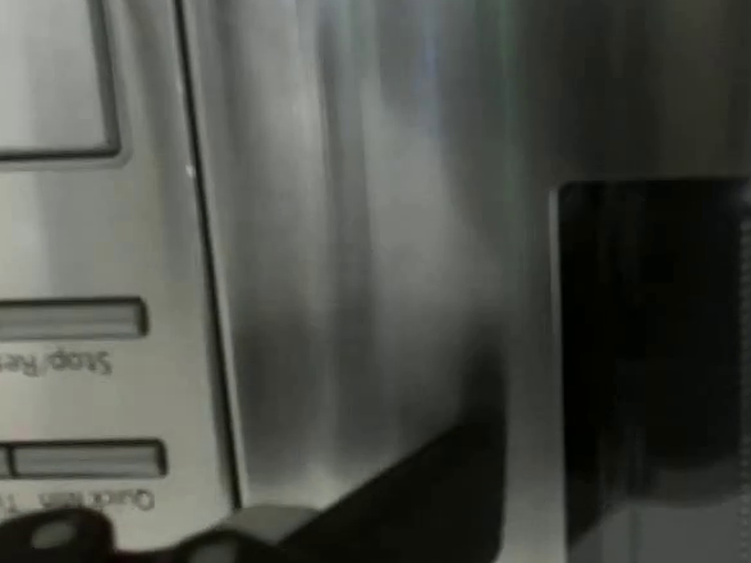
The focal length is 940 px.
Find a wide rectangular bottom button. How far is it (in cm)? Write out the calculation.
Pixel: (56, 459)
Edge pixels: (14, 461), (164, 459)
Apparent span = √((164 − 14)² + (461 − 459)²) = 150 px
Actual span ≈ 2.3 cm
Distance from the camera = focal length × actual span / apparent span = 940 × 2.3 / 150 = 14.4 cm
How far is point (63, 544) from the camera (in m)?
0.10
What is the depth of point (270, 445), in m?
0.14
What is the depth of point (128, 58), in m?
0.13
